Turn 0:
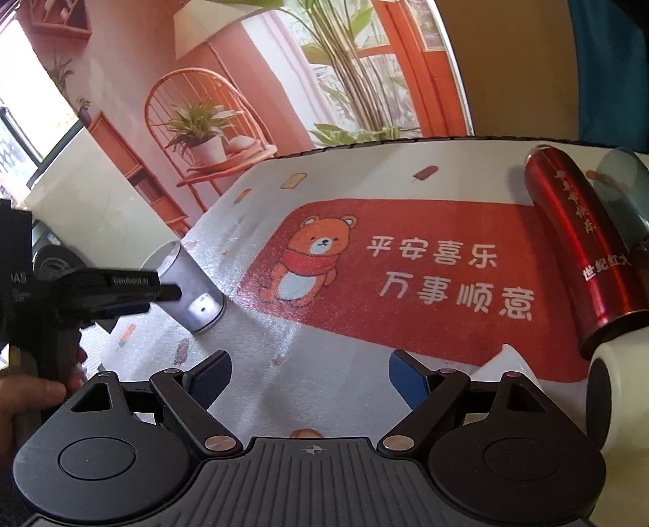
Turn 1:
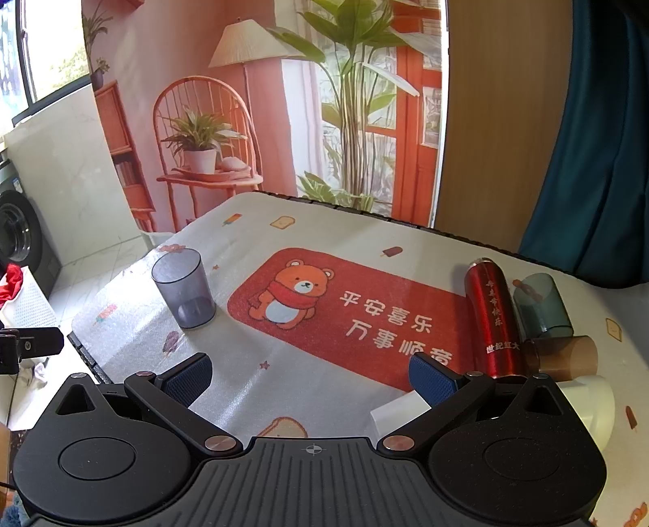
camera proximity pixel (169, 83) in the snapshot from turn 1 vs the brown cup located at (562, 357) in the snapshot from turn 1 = The brown cup located at (562, 357) in the snapshot from turn 1
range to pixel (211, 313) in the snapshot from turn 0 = 337 mm
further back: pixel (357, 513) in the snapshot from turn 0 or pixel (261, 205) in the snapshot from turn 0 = Pixel (261, 205) in the snapshot from turn 0
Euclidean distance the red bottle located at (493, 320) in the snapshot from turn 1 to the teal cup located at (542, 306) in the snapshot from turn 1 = 90 mm
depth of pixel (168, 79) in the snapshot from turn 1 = 703 mm
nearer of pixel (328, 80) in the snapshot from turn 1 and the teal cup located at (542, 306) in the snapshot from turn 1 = The teal cup located at (542, 306) in the snapshot from turn 1
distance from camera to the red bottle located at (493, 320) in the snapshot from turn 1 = 304 mm
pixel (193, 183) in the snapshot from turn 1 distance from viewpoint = 968 mm
